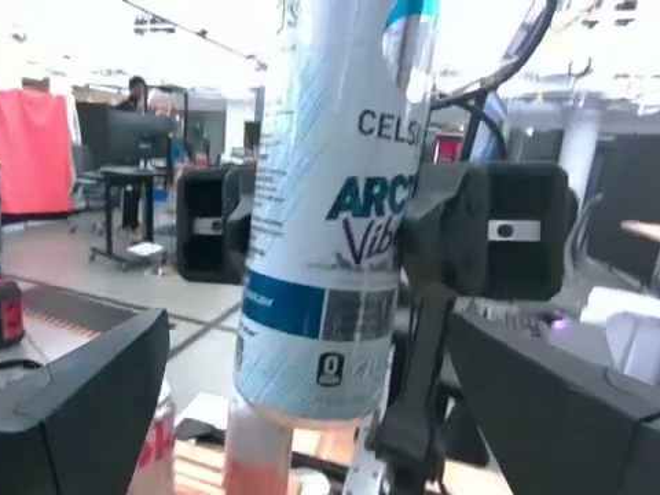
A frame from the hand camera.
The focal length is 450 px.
Expressed in the hand's own frame, the displacement to the pink-and-white can is 109mm to the left, 250mm down and 192mm forward.
